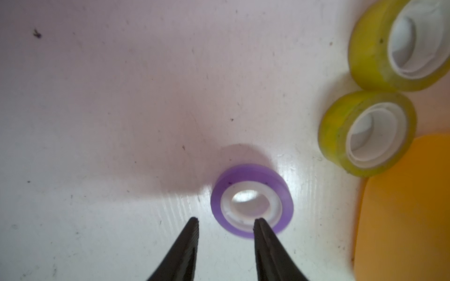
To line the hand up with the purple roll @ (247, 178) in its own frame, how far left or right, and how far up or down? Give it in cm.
Go 1.4cm right and 2.2cm up.
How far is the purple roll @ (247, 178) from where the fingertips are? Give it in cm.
The purple roll @ (247, 178) is 3.1cm away.
